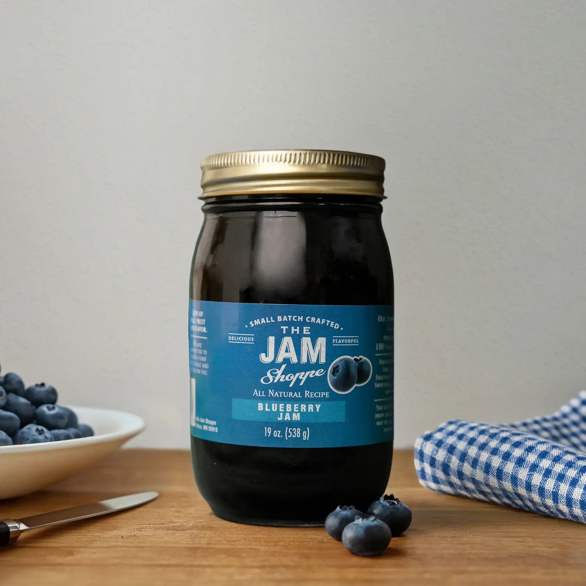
Q1. Which has more distance from the camera: the jar of blueberry jam near (291, 337) or the point at (2, 384)?
A1. The point at (2, 384)

Q2. Range to the gold metal lid? Round it.
A2. Roughly 0.40 metres

Q3. The point at (210, 265) is how far from the camera? Round it.
A3. Roughly 0.42 metres

